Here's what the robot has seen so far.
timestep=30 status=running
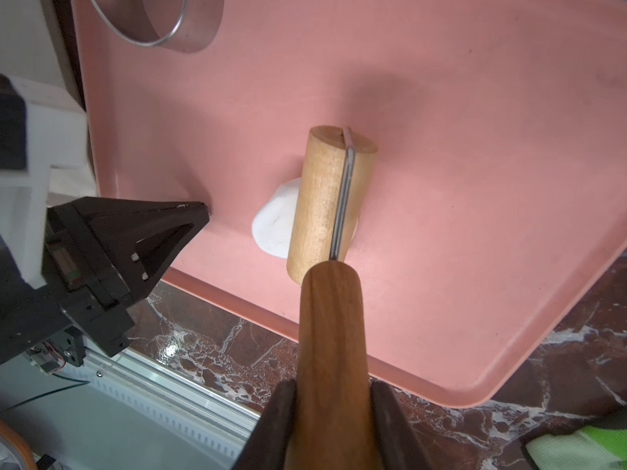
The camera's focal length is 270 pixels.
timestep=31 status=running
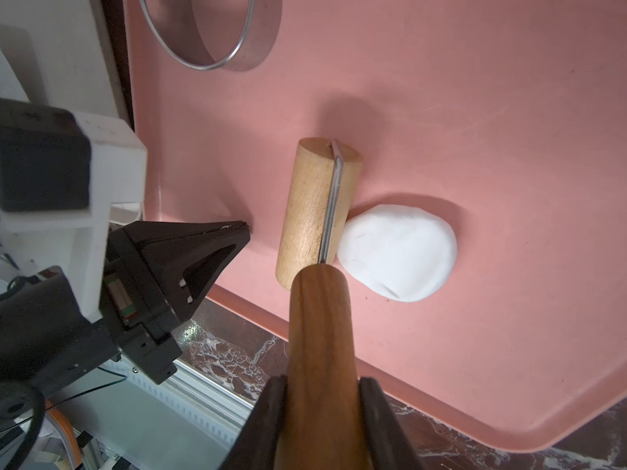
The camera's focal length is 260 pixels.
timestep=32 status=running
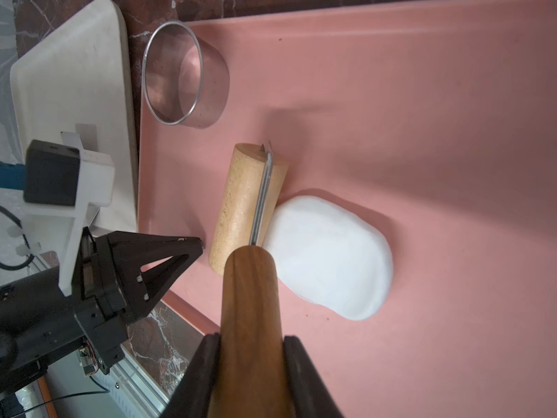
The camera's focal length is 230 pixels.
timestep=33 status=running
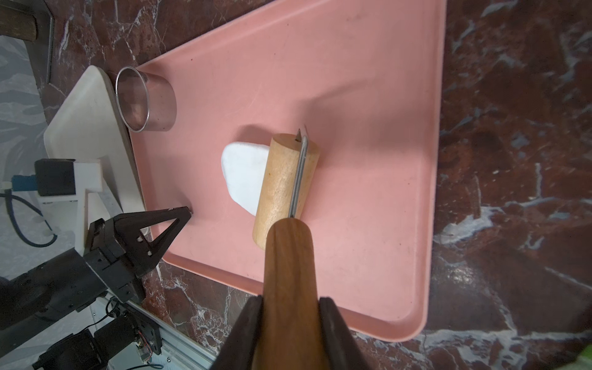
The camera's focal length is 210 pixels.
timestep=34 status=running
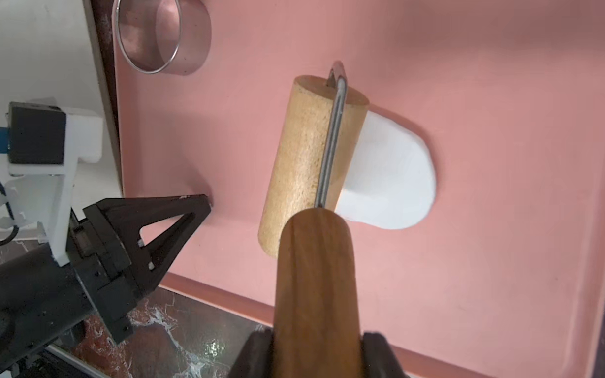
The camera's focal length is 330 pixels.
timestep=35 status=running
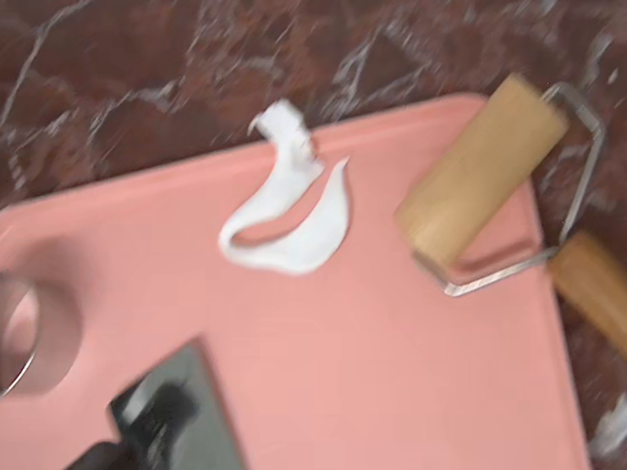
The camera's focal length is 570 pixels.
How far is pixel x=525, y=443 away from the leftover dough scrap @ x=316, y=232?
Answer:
153 mm.
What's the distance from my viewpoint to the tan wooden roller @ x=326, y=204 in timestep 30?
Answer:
150 mm.
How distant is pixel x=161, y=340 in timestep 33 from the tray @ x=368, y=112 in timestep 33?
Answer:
570 mm.
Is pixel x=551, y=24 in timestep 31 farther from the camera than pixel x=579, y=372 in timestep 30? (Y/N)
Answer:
N.
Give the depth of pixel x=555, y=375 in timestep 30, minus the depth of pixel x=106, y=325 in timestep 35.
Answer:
-194 mm.
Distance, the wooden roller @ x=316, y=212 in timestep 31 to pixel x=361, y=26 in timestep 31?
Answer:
97 mm.
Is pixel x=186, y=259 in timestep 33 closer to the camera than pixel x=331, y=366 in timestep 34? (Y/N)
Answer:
N.
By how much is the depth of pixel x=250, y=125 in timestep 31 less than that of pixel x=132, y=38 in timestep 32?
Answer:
55 mm.
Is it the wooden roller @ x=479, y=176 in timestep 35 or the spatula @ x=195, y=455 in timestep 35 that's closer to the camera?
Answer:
The wooden roller.
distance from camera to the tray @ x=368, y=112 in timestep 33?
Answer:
162 mm.
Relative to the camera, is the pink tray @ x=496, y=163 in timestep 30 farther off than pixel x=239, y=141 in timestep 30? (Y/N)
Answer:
N.
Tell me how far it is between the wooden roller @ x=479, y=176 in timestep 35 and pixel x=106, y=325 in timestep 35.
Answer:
256 mm.
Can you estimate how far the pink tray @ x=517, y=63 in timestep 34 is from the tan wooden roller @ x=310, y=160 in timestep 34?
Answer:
134 mm.
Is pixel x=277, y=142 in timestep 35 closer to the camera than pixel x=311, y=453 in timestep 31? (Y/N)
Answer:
N.
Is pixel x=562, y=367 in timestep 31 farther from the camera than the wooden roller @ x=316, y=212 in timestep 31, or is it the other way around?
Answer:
Pixel x=562, y=367 in timestep 31.
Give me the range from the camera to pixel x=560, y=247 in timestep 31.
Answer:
151 mm.
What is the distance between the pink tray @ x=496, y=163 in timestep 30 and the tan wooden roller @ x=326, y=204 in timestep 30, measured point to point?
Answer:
110 mm.
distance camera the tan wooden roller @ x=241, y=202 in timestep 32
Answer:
159 mm.
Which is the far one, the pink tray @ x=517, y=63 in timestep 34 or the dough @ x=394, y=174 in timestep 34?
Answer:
The dough.
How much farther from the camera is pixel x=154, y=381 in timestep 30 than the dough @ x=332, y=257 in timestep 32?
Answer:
216 mm.
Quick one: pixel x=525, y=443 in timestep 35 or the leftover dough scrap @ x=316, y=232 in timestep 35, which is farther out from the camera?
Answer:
The leftover dough scrap @ x=316, y=232 in timestep 35.
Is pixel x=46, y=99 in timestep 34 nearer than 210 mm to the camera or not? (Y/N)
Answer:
N.
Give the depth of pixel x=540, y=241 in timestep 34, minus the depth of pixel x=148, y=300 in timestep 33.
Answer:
-237 mm.
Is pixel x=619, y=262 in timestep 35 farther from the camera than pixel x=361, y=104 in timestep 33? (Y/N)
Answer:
Y.
